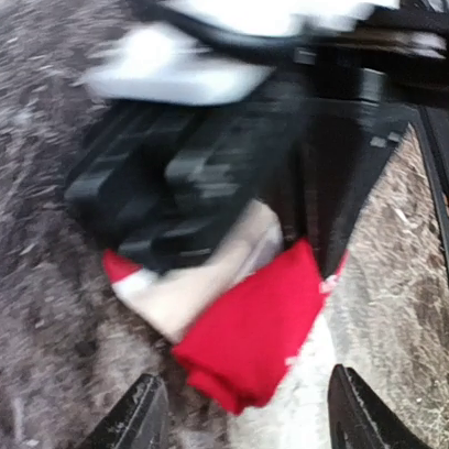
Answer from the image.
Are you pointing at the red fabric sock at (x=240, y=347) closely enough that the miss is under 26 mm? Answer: Yep.
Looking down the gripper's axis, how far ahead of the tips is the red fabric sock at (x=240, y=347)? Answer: 2.6 cm in the pointing direction.
